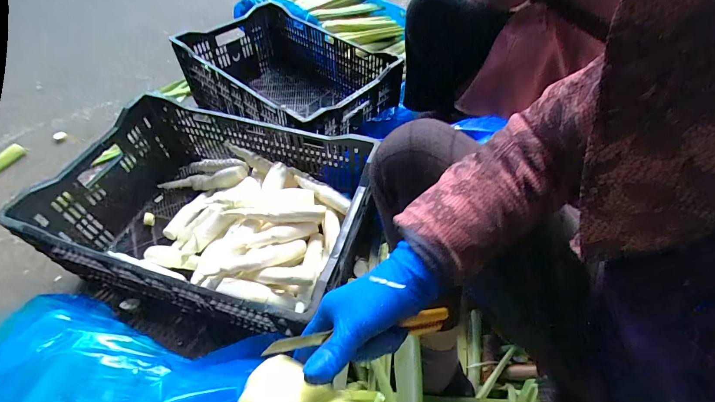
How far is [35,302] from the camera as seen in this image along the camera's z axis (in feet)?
1.879

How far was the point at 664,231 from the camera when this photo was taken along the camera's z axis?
188 millimetres

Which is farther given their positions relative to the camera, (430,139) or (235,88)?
(235,88)

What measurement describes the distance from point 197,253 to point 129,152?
11.79 inches

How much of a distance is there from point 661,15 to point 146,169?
0.942m

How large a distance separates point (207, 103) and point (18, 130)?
562mm

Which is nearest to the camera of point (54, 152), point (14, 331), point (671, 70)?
point (671, 70)

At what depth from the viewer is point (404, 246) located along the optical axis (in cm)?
30.4

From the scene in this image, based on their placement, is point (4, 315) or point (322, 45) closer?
point (4, 315)

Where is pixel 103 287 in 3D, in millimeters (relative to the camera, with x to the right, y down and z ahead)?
(-539, 185, 727)

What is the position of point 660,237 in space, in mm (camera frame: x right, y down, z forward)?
(174, 21, 192)

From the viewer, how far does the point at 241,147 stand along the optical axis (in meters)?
0.819

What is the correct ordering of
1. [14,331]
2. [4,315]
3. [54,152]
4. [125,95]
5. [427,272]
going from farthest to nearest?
[125,95]
[54,152]
[4,315]
[14,331]
[427,272]

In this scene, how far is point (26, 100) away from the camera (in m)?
1.148

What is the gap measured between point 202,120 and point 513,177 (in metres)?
0.706

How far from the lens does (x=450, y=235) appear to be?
0.300 m

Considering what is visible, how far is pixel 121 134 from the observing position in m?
0.764

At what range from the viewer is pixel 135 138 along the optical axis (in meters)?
0.801

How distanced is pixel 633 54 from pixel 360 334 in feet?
0.817

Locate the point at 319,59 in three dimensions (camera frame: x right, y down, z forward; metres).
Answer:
(-0.119, -0.444, 1.080)

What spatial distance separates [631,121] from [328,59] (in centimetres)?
99.3

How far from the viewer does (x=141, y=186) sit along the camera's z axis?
2.738 feet

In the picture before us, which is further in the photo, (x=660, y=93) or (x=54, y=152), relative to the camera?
(x=54, y=152)
